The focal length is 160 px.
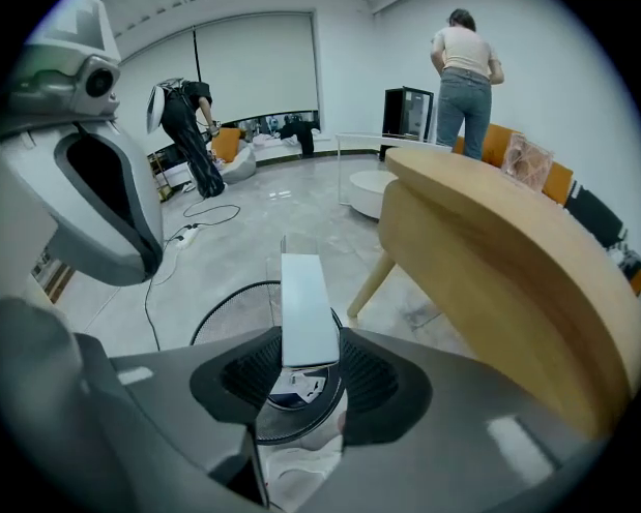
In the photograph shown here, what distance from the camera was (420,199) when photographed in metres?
0.137

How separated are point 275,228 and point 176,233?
834mm

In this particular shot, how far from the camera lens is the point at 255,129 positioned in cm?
196.1

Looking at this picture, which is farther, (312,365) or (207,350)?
(312,365)

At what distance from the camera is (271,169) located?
6.678ft

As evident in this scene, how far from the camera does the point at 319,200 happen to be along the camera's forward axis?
112.7cm

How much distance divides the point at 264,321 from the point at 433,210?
0.527 meters

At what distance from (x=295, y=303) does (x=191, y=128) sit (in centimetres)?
181.8

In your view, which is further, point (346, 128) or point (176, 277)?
point (346, 128)

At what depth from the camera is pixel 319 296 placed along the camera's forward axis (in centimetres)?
11.3

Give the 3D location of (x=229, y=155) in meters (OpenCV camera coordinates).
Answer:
(-1.185, -1.330, 1.661)

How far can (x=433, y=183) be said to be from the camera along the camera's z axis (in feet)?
0.328

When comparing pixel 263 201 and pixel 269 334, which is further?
pixel 263 201

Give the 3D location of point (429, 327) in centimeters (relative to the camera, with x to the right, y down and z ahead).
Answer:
(35.4, 23.0, 43.3)

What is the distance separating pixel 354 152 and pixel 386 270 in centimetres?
298.9

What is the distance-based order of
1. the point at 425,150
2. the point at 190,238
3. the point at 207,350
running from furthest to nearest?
the point at 190,238 > the point at 425,150 > the point at 207,350

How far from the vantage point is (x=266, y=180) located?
162.6 centimetres

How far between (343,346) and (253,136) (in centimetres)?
296.6

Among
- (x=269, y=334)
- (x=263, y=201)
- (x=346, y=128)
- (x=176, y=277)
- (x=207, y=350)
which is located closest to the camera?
(x=207, y=350)

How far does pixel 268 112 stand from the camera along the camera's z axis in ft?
6.060

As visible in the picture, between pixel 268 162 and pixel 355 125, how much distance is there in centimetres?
161.6

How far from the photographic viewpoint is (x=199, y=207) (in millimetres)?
1246

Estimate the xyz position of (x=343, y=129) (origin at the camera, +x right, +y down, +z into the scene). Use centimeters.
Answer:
(40.4, -213.2, 220.8)
